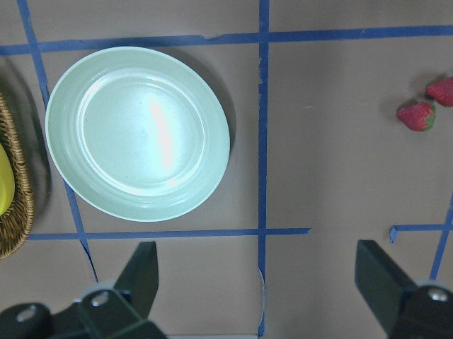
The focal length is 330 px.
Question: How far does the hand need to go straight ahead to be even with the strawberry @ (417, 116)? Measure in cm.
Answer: ~20.0 centimeters

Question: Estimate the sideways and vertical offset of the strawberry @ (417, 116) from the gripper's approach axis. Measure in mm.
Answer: right 175 millimeters; up 53 millimeters

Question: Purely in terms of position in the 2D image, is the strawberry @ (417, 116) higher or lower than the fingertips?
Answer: higher

